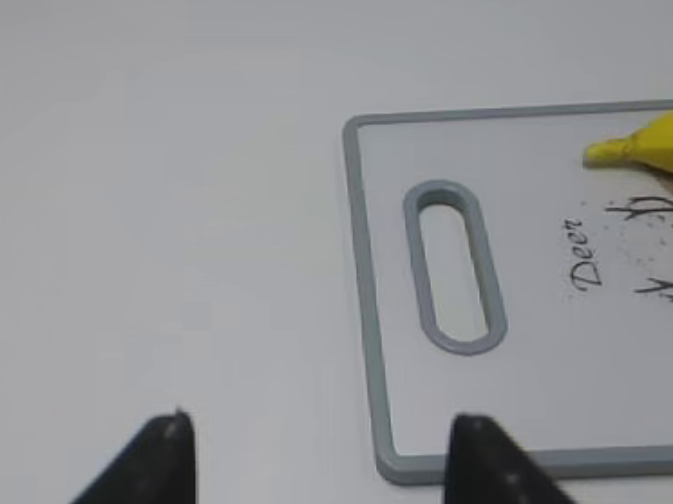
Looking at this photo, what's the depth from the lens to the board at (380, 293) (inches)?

16.9 inches

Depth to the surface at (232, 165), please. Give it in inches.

19.6 inches

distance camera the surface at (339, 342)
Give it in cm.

41.6 centimeters

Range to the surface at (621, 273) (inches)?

17.2 inches

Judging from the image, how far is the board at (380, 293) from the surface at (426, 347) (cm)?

3.8 centimeters

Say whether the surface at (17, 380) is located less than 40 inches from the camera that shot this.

yes

